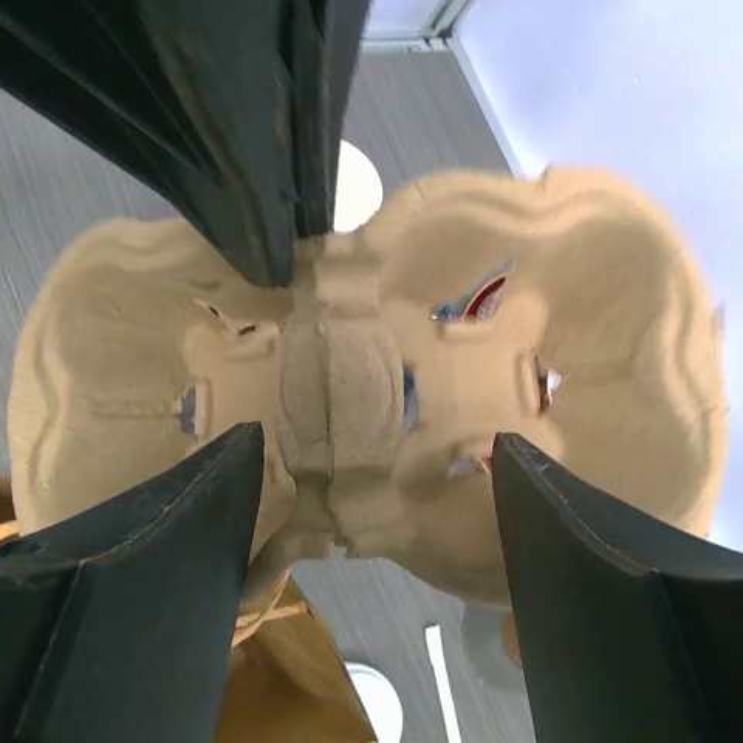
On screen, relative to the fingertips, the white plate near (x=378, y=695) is lower.
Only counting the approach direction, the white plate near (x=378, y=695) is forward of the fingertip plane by 3.0cm.
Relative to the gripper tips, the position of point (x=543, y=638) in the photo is lower.
